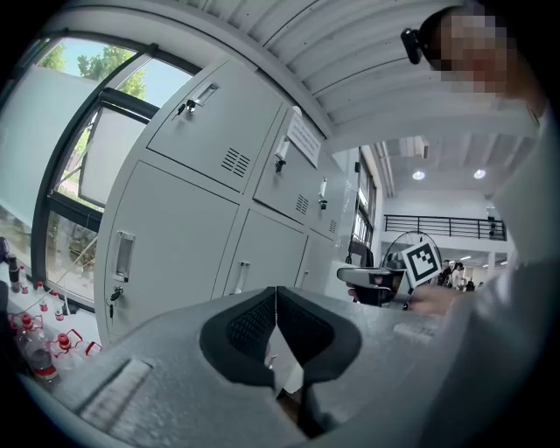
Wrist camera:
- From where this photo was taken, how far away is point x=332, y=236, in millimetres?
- The depth is 706 mm.
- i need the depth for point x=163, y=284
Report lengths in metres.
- Close to 0.223 m.
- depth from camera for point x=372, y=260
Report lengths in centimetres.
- The depth is 217.6 cm.
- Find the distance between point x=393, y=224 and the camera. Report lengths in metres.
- That's 5.008 m.
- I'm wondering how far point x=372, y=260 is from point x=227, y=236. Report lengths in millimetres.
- Best guess: 2757 mm.
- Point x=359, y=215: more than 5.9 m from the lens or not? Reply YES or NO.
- NO
